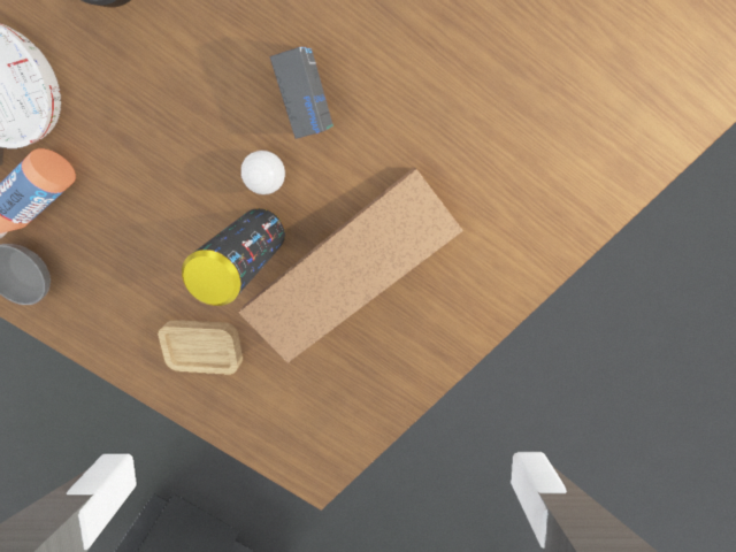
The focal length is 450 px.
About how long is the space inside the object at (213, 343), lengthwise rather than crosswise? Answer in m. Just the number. 0.082
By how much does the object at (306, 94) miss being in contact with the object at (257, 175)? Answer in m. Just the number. 0.034
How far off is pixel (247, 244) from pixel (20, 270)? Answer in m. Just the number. 0.365
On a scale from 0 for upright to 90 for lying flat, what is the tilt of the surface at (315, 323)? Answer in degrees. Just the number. 80
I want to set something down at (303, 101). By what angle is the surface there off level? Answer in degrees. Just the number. 0
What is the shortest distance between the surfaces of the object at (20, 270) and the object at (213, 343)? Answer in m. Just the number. 0.143
